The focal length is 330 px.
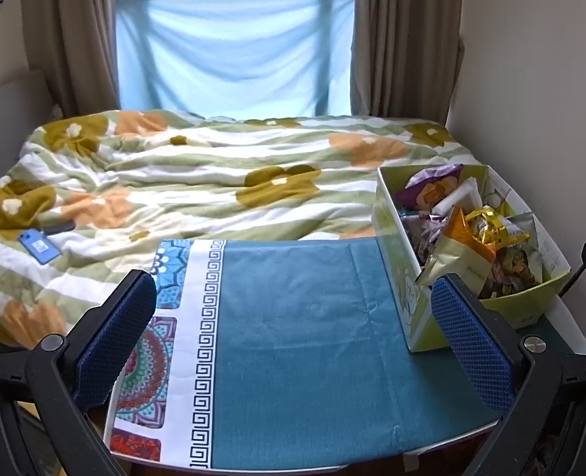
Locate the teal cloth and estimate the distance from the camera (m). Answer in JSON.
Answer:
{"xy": [306, 334], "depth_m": 0.475}

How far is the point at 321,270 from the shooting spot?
569 millimetres

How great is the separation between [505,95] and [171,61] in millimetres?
1560

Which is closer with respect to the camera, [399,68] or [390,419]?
[390,419]

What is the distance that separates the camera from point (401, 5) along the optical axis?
1237 millimetres

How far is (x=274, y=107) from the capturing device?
5.080 ft

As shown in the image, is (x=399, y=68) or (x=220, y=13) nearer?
(x=220, y=13)

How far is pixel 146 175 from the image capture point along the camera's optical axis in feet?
3.538

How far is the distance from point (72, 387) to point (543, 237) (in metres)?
0.593

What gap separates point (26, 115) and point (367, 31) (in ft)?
5.382

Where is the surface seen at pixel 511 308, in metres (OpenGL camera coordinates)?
(0.300, -0.112, -0.378)

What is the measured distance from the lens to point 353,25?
4.302 ft

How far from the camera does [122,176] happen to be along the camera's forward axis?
1.078 metres

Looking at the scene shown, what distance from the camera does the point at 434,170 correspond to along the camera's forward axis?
1.760 ft

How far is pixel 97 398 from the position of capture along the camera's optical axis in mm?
74

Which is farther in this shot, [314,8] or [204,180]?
[314,8]

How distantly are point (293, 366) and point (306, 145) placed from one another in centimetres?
93.8

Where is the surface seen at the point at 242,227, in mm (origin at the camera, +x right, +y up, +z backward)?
(-140, 27, -914)
